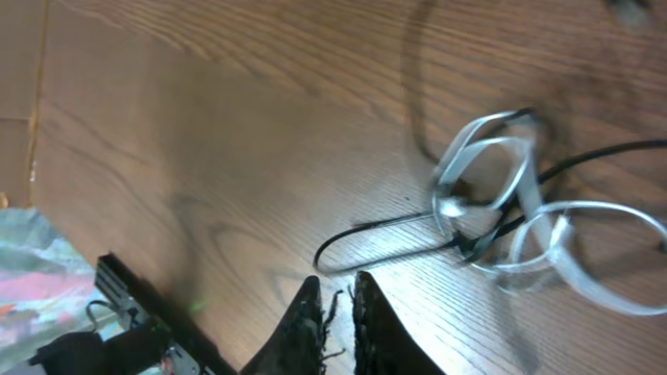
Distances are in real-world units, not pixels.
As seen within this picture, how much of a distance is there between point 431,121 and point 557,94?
9.5 cm

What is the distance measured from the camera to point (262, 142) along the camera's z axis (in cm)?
40.7

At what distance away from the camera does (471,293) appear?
29.5 centimetres

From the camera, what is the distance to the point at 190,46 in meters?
0.461

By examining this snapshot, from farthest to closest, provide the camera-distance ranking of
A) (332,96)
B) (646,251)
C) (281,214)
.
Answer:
(281,214) > (332,96) > (646,251)

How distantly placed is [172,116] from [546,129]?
0.464 m

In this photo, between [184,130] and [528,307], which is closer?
[528,307]

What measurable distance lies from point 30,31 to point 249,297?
2.370 feet

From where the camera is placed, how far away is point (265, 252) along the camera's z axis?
418 millimetres

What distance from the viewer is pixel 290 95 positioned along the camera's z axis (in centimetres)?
38.0

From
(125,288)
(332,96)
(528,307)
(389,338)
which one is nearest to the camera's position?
(389,338)

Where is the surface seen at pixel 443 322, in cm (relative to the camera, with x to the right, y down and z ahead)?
(10.4, 12.6, 31.0)

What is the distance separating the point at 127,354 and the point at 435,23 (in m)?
0.545

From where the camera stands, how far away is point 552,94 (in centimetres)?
25.4

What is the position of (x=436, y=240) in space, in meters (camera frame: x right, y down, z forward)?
(0.096, 0.049, 0.308)

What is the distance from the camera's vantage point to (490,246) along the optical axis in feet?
0.934

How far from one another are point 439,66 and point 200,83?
0.316m

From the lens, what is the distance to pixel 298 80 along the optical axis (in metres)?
0.373

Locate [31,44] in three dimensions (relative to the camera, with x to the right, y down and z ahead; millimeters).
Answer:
(-614, -291, 690)

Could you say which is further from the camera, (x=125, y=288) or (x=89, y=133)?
(x=89, y=133)

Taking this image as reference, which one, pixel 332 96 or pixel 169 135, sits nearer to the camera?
pixel 332 96

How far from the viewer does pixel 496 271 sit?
28.3 cm

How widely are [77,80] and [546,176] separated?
76.9 centimetres
